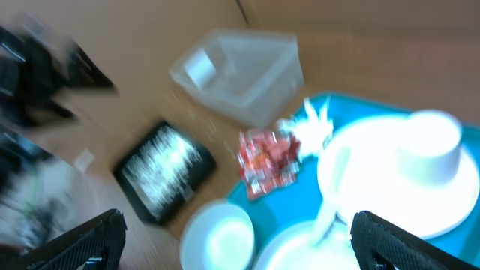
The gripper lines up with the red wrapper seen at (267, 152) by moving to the right.
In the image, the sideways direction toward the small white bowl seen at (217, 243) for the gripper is left.
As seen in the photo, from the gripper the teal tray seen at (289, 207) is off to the right.
